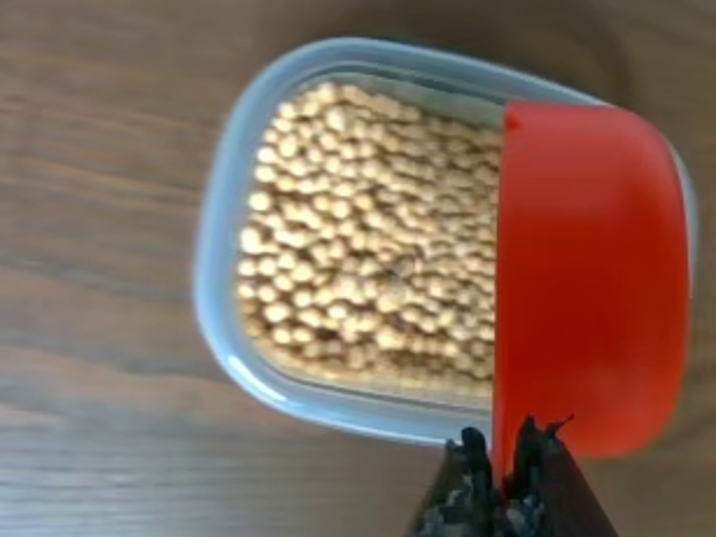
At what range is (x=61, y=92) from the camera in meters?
0.285

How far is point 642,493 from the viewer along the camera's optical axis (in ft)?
1.075

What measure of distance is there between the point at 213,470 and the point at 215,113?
132mm

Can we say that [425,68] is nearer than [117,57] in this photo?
Yes

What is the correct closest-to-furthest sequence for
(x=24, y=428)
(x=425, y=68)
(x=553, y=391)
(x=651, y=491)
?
(x=553, y=391)
(x=425, y=68)
(x=24, y=428)
(x=651, y=491)

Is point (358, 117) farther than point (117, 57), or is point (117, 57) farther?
point (117, 57)

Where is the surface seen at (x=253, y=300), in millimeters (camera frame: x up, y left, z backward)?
(-9, 30, -235)

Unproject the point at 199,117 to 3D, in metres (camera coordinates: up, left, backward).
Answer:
(0.057, 0.058, -0.293)

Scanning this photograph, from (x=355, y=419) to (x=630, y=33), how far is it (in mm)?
219

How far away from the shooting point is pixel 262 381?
0.227 m

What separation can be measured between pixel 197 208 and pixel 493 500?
0.228 meters

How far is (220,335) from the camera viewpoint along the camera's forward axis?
227 millimetres

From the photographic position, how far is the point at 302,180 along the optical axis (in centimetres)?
24.3

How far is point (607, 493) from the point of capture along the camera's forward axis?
1.064ft

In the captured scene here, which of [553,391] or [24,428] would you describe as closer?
[553,391]

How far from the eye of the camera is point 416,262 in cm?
25.4

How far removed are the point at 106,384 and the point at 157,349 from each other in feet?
0.067

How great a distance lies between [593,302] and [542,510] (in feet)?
0.158

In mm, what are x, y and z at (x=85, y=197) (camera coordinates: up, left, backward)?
(26, 95, -286)

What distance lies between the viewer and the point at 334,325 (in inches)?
9.67

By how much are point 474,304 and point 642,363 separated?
14.5 centimetres

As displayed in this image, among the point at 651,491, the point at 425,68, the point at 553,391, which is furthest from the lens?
the point at 651,491

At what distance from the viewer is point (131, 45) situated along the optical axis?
0.289m
